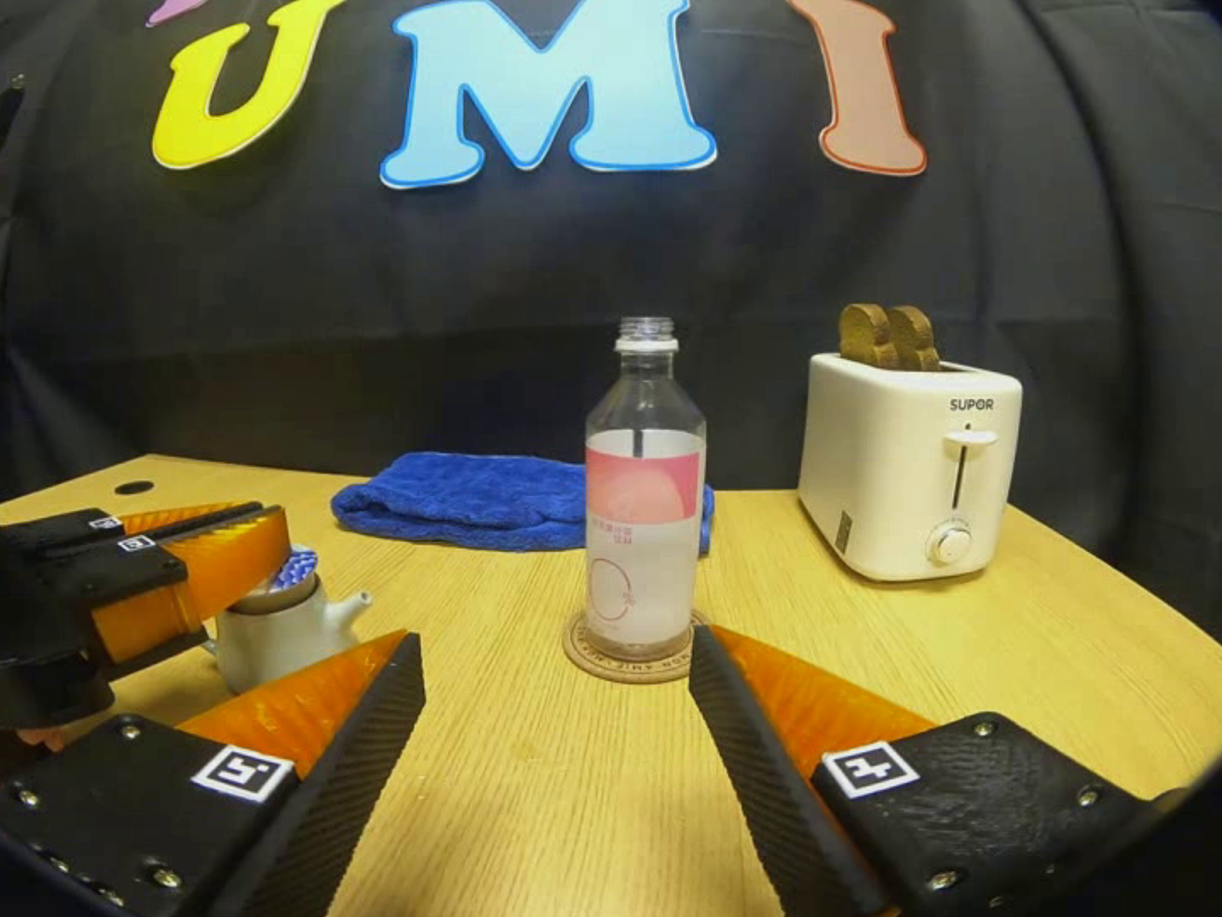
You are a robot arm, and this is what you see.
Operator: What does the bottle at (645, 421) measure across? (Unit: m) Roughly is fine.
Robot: 0.05 m
